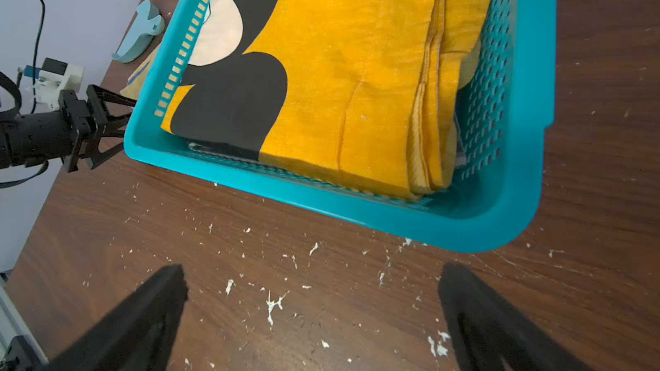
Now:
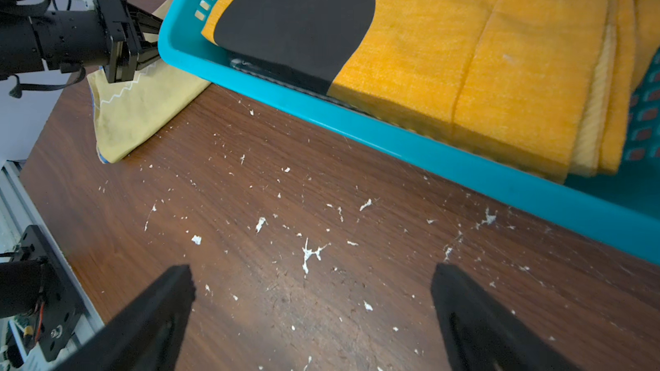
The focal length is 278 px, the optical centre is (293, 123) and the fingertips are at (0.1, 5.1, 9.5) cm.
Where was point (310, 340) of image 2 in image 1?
out of view
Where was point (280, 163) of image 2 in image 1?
[242, 225]
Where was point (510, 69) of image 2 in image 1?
[365, 124]
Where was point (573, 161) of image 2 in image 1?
[413, 185]
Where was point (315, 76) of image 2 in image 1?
[247, 148]
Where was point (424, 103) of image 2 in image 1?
[319, 158]
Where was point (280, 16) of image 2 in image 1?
[220, 104]
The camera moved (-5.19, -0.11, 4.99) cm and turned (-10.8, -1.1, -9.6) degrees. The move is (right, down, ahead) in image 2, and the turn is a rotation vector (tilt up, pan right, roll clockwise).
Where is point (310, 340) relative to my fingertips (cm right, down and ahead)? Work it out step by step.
Match in image 1: out of view, so can't triangulate
Depth ≈ 22.6 cm
Right of the camera ≈ 1.4 cm
Down from the camera ≈ 16.5 cm
Offset = (right, down, depth) − fingertips = (1.4, 16.5, 22.6) − (0.1, 5.1, 9.5) = (1.3, 11.4, 13.1) cm
Would closing now pinch that exact spot? no
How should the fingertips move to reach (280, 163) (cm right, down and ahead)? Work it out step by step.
Match in image 1: (242, 225)
Lens distortion: small
With the camera's turn undone = (242, 225) rotated by (10.8, 1.1, 9.6) degrees = (238, 160)
Shift in x = 238 − 280 = -42 px
Pixels from centre = 238 − 293 = -55 px
Depth = (focal length × move right − pixels from centre × move ahead) ÷ shift = (278 × (-5.19) − (-55) × 4.99) ÷ (-42) = (-1442.82 − (-274.45)) ÷ (-42) = -1168.37 ÷ (-42) = 27.8 cm
Right of the camera ≈ -1.2 cm
Down from the camera ≈ 3.7 cm
Offset = (right, down, depth) − fingertips = (-1.2, 3.7, 27.8) − (0.1, 5.1, 9.5) = (-1.3, -1.4, 18.3) cm
Would closing now pinch that exact spot? no
